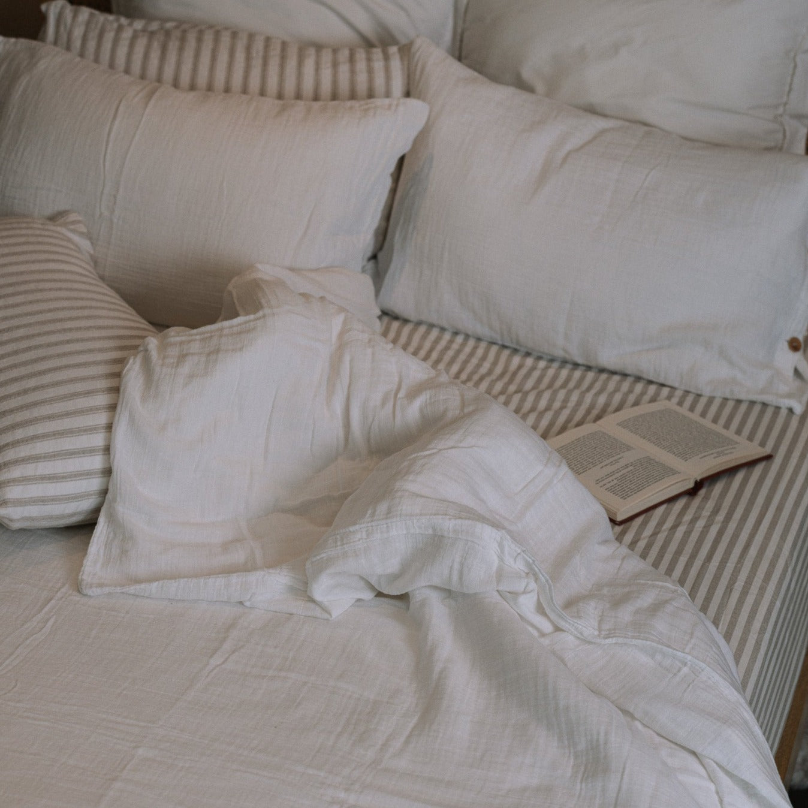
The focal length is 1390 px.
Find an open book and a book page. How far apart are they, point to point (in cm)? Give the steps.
Open book: pixel (650, 457), depth ≈ 179.1 cm
Book page: pixel (682, 439), depth ≈ 183.2 cm
Difference across the image ≈ 5.3 cm
Depth difference = 183.2 − 179.1 = 4.1 cm
Straight-line distance = √(difference across the image² + depth difference²) = √(5.3² + 4.1²) = 6.7 cm
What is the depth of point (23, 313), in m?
1.638
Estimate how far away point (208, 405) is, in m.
1.565
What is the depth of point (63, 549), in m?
1.571
